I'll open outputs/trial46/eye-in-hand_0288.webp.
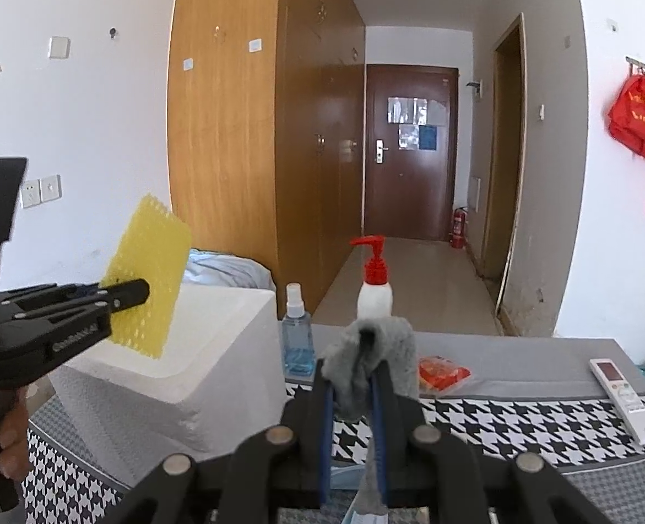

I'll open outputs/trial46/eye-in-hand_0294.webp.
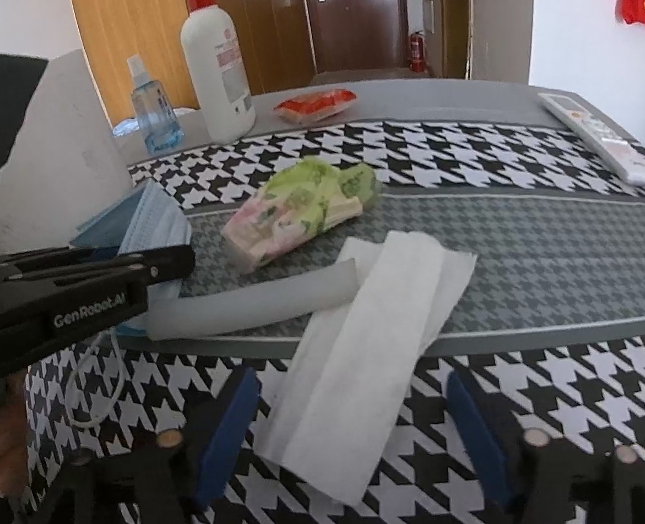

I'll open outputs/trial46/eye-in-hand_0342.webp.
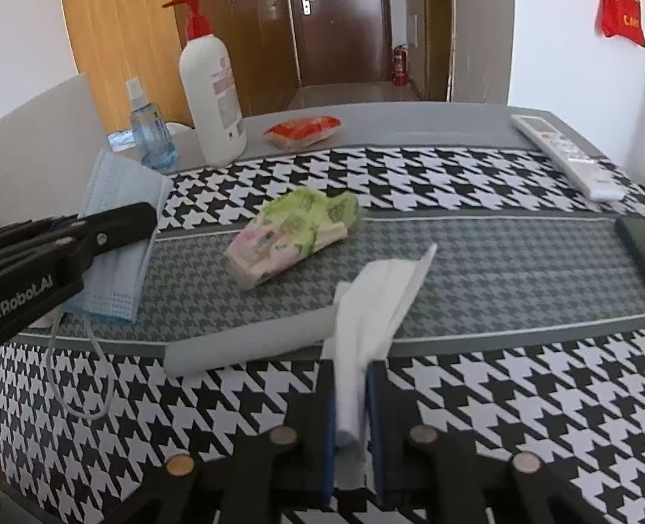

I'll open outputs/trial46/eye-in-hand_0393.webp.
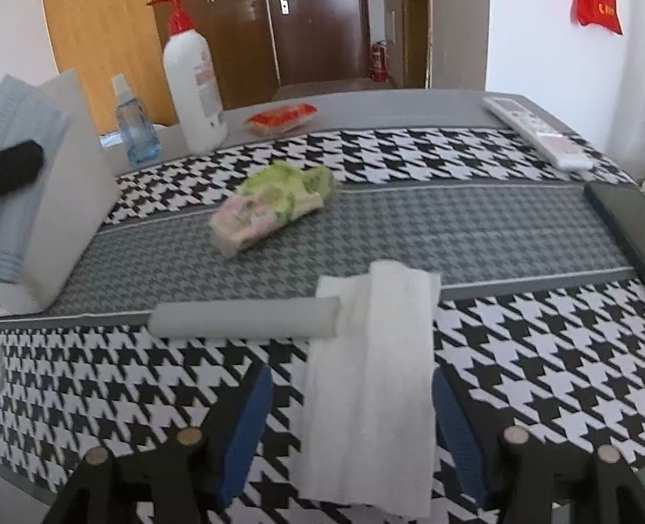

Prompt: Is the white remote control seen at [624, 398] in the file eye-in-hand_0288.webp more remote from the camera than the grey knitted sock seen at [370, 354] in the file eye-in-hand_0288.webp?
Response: yes

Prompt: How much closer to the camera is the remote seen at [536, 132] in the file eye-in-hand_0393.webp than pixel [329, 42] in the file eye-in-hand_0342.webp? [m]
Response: 2.75 m

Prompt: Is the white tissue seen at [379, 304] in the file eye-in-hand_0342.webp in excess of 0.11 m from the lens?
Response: yes

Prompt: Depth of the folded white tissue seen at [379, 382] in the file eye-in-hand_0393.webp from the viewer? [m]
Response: approx. 0.13 m

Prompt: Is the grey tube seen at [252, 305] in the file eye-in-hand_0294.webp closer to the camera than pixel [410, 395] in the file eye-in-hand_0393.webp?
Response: no

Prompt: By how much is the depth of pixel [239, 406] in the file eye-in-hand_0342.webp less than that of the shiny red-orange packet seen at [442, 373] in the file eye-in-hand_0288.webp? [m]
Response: 0.24 m

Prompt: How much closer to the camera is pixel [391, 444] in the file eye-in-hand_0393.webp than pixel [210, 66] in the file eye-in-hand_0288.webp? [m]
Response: 1.18 m

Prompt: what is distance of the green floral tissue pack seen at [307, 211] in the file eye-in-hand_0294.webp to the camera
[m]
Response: approx. 0.17 m

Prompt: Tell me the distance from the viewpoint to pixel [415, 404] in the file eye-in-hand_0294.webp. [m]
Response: approx. 0.11 m

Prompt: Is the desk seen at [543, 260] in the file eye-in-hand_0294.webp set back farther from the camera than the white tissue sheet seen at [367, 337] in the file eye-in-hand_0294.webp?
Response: yes

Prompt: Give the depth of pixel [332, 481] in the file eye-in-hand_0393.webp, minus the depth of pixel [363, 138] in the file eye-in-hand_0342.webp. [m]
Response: -0.24 m

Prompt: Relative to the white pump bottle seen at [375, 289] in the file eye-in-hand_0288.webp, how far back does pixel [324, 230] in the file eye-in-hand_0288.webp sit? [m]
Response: approx. 1.92 m

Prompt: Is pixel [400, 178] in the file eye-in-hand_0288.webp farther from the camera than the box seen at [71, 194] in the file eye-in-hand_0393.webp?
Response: yes

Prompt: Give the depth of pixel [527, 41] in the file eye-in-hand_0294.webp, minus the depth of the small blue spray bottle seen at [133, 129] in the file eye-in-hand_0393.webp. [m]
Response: 0.49 m

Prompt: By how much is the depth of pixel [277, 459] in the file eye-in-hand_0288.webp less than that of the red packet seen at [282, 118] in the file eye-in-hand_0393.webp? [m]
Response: 0.28 m

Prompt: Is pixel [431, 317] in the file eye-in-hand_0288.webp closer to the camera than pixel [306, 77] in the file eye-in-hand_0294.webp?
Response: yes

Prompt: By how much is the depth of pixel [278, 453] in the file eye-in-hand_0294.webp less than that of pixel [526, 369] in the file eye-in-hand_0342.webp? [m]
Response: 0.03 m

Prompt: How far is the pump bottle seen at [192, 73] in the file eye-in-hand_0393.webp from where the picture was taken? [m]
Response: approx. 0.29 m

